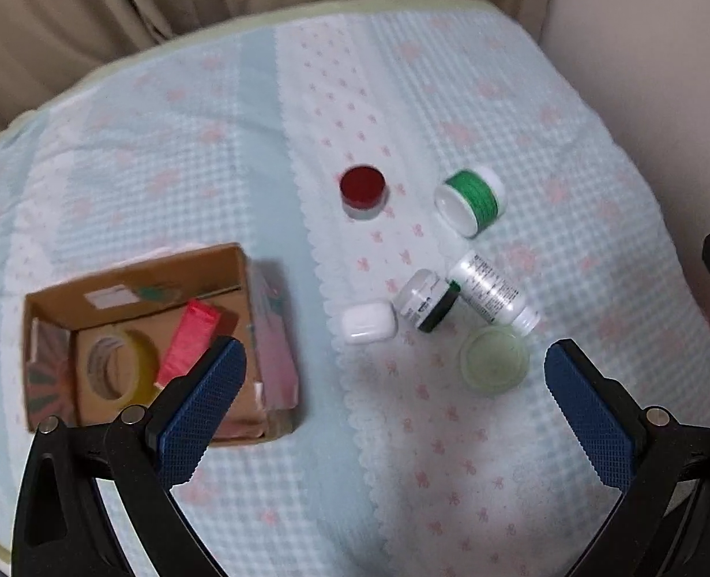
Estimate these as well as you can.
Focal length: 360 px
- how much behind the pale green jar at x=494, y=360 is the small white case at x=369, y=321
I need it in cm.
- 4.9 cm
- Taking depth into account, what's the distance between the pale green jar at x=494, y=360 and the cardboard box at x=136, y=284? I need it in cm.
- 35.6 cm
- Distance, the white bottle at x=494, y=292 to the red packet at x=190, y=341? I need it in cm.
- 29.5 cm
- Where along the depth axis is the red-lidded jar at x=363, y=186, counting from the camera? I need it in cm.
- 36.9 cm
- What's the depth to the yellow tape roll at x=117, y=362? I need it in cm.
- 34.4 cm
